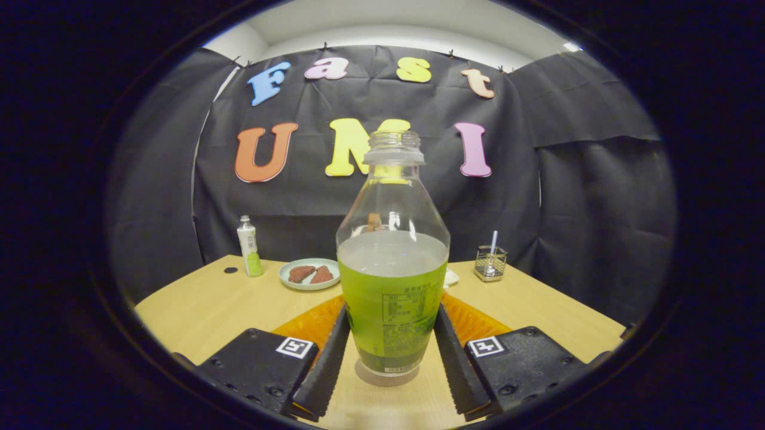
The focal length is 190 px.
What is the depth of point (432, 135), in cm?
71.5
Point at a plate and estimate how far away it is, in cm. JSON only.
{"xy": [309, 261], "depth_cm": 58.8}
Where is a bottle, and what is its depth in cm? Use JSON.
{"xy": [391, 237], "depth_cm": 9.0}
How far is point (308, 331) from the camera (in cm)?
8.7
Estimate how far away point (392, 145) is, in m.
0.094
